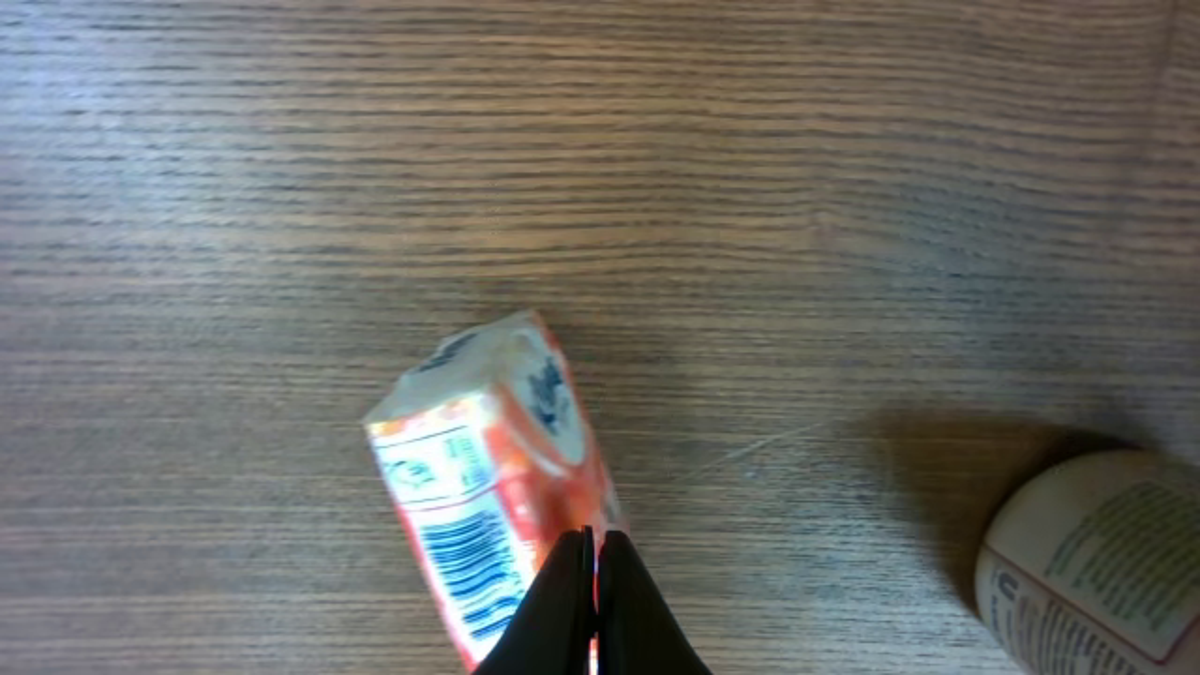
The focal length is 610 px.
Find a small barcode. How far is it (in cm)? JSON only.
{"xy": [469, 546], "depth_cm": 9.9}
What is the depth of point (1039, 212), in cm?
14.4
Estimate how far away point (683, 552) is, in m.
0.160
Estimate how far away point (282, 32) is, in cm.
12.8
